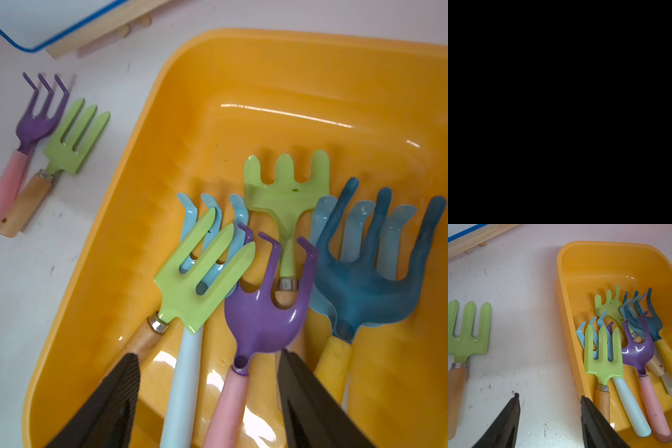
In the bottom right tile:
Operator: Give the horizontal offset in the image from the fingertips to the pink handle at (654, 405). [meters]
Robot: 0.182 m right
Operator: whats the distance gripper tips -> the green fork at (464, 340)
[meters]
Robot: roughly 0.175 m
Operator: Would the hand remain short of the pink handle at (654, 405) following a 0.14 m forward move along its axis? (yes/no)
Robot: no
Operator: Vertically, in the gripper's view, how far is the pink handle at (654, 405) from the jaws' center line? [meters]
Robot: 0.112 m down
